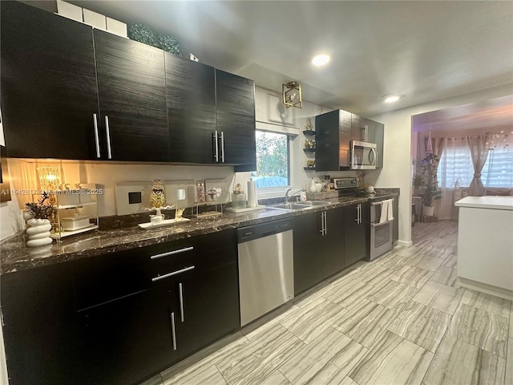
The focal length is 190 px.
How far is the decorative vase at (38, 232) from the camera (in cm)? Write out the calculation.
Endpoints: (38, 218), (38, 246)
Real size ≈ 15.0 cm
Apparent size = 246 - 218 = 28 px
Distance from the camera = focal length * real size / apparent size = 190 * 15.0 / 28 = 101.8 cm
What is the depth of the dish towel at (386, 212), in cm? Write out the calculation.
Endpoints: (385, 200), (386, 222)
Real size ≈ 35.2 cm
Apparent size = sqrt((386 - 385)^2 + (222 - 200)^2) = 22 px
Distance from the camera = focal length * real size / apparent size = 190 * 35.2 / 22 = 304.0 cm
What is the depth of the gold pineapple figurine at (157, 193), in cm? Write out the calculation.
Endpoints: (157, 179), (157, 208)
Real size ≈ 24.7 cm
Apparent size = 208 - 179 = 29 px
Distance from the camera = focal length * real size / apparent size = 190 * 24.7 / 29 = 161.8 cm
